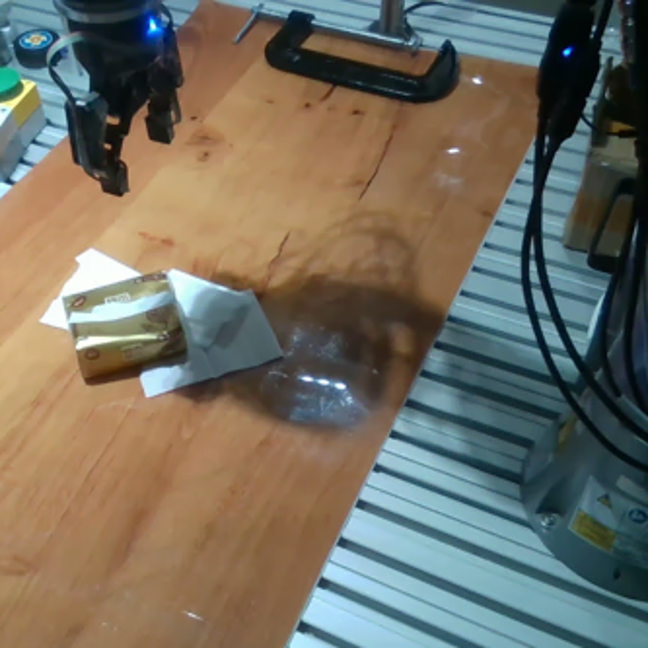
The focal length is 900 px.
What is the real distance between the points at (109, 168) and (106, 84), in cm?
7.6
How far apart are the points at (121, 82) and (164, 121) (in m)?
0.101
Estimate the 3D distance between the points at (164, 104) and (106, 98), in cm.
10.2
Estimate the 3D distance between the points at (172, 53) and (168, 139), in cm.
8.5
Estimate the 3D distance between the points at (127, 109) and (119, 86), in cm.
2.1
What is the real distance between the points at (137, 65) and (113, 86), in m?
0.029
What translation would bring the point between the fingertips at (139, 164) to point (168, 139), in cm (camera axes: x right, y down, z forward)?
2.5, -2.9, 2.1
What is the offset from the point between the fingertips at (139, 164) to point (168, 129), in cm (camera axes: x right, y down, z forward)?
2.6, -3.6, 1.2
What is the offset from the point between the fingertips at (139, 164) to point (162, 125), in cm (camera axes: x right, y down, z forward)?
2.1, -4.0, 1.2
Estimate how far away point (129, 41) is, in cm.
71.5
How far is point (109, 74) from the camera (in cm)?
73.3
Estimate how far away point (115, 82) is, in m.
0.746
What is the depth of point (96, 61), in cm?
72.7
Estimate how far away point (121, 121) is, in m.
0.766
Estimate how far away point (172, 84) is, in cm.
83.8
